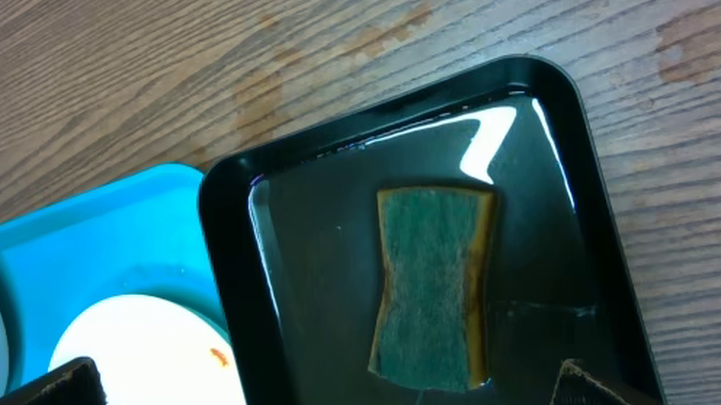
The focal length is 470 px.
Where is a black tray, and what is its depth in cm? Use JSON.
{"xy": [289, 214], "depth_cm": 27.3}
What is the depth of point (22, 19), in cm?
36.2
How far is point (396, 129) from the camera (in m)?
0.25
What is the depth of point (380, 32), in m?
0.25
